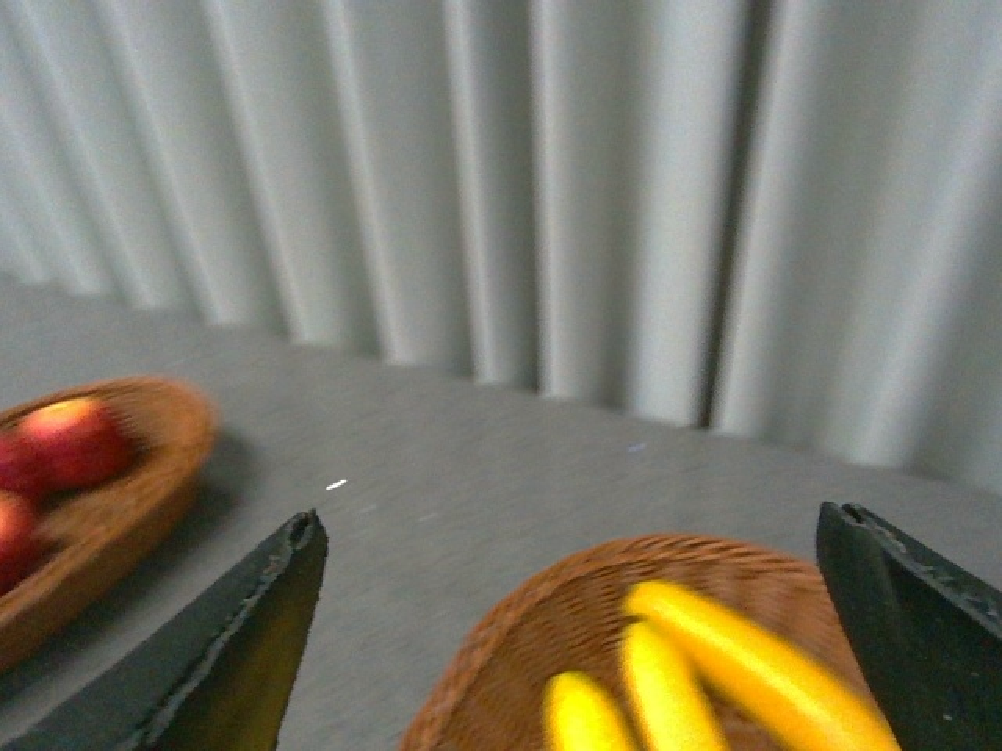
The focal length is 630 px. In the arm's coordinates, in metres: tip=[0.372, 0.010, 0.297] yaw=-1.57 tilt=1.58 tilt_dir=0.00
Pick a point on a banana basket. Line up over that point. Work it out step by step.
Banana basket: pixel (501, 648)
Going straight down, the gripper lands: below the image
Error right in the image ≈ -0.019 m
Error up in the image ≈ 0.144 m
Image right, in the arm's axes = (cos(yaw), sin(yaw)) = (cos(-1.57), sin(-1.57)) = (0.001, -1.000)
Image up, in the arm's axes = (-sin(yaw), cos(yaw)) = (1.000, 0.001)
Move = error right · image right + error up · image up = -0.019 · (0.001, -1.000) + 0.144 · (1.000, 0.001) = (0.144, 0.019) m
New position = tip + move = (0.372, 0.010) + (0.144, 0.019) = (0.516, 0.029) m
Length of the move = √(0.144² + 0.019²) = 0.145 m
Lined up before the move (within 0.02 m)? 0.145 ≥ 0.02, so no
